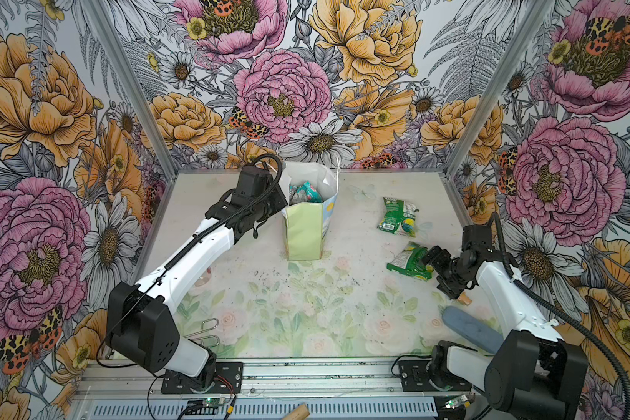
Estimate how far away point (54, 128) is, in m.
0.671
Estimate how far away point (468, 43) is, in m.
0.885
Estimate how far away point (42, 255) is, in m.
0.642
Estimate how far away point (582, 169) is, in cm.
69.9
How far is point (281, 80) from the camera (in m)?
0.971
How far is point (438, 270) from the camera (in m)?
0.761
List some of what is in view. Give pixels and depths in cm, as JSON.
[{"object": "green circuit board", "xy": [208, 402], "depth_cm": 72.0}, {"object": "wooden stick", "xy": [301, 412], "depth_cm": 69.2}, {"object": "metal paper clip", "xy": [194, 335], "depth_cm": 82.8}]
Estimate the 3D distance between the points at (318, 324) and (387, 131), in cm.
73.5
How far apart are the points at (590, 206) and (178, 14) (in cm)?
116.0
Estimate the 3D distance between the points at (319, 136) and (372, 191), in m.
0.308
